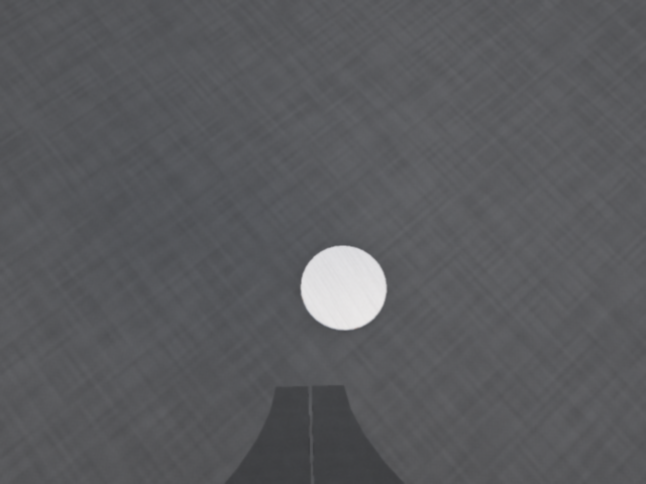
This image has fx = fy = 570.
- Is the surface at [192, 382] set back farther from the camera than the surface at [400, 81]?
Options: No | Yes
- No
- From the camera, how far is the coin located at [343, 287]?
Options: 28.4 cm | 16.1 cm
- 16.1 cm
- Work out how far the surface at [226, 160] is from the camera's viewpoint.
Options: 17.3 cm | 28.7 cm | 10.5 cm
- 17.3 cm
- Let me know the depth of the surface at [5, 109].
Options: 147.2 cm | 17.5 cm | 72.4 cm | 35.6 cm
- 17.5 cm
